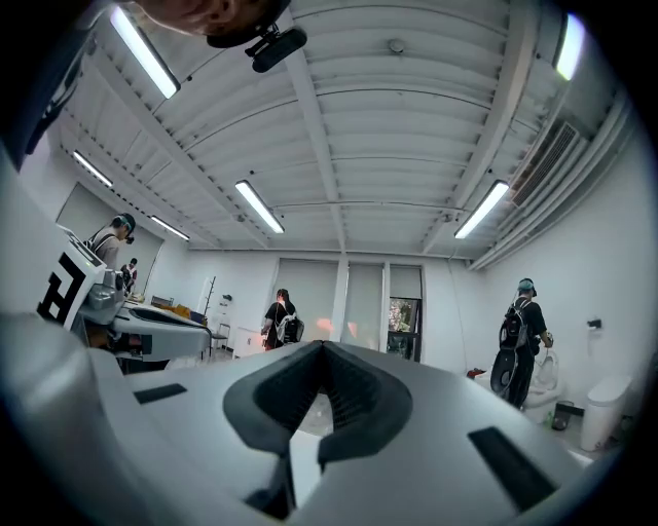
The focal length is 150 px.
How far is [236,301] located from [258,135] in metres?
3.520

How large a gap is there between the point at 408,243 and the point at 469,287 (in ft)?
5.547

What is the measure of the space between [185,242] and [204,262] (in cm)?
104.0

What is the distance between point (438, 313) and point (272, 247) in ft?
13.090

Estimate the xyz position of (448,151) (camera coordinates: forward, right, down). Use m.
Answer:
(1.184, 1.325, -1.234)

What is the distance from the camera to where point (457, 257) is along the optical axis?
271.5 cm

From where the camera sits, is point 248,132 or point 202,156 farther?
point 202,156

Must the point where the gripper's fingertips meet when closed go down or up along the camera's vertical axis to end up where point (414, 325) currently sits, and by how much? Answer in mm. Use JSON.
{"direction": "down", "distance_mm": 1178}

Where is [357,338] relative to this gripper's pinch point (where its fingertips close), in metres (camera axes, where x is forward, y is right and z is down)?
(2.821, 0.642, 1.407)

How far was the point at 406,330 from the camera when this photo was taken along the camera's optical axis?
2.871 metres

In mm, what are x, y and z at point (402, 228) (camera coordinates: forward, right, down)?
(2606, 1390, -677)

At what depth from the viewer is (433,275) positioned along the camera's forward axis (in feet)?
9.683

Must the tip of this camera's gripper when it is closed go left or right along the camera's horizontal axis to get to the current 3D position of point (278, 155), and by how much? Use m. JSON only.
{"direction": "left", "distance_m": 0.563}

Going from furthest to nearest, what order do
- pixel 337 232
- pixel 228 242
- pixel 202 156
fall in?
pixel 228 242
pixel 337 232
pixel 202 156

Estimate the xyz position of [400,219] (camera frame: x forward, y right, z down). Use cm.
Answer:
(239.8, 125.1, -78.1)

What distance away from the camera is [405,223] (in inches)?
96.91

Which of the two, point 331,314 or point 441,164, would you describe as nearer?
point 441,164

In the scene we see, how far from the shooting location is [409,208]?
212.0 cm

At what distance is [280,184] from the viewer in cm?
204.4

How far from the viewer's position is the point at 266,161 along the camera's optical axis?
1.689m

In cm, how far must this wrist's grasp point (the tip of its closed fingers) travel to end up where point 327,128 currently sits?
185.0

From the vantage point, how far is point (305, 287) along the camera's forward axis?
3.551 m

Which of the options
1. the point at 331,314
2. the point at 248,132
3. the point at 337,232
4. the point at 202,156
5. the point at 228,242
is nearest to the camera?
the point at 248,132

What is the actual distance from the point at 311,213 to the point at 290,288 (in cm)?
185.1

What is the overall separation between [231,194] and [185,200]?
1.327 meters

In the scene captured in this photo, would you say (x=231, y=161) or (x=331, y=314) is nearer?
(x=231, y=161)

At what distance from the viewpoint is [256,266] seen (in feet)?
12.530
